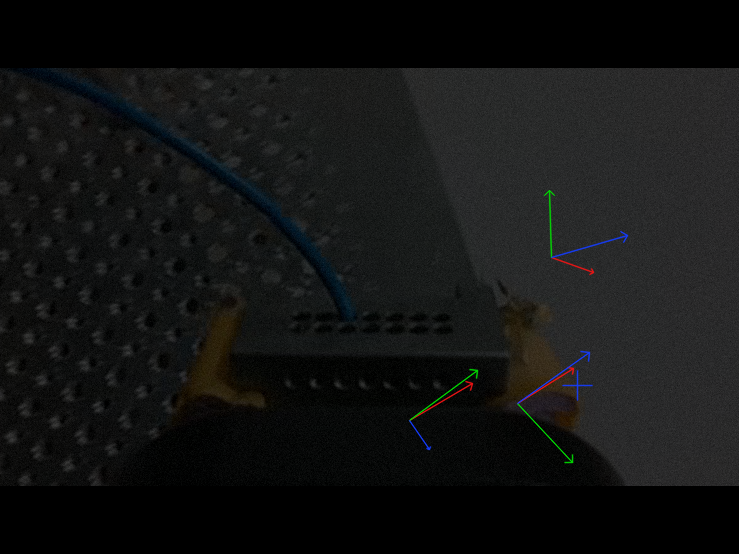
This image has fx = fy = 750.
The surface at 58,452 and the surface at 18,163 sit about 14 cm from each other.
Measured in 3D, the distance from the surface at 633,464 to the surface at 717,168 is 16 cm.
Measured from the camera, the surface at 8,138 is 37 cm away.
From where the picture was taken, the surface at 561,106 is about 40 cm away.
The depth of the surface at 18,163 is 37 cm.
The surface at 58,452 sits 35 cm from the camera.
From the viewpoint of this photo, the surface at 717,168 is 40 cm away.
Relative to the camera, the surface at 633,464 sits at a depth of 37 cm.
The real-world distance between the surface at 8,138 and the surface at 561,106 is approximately 28 cm.
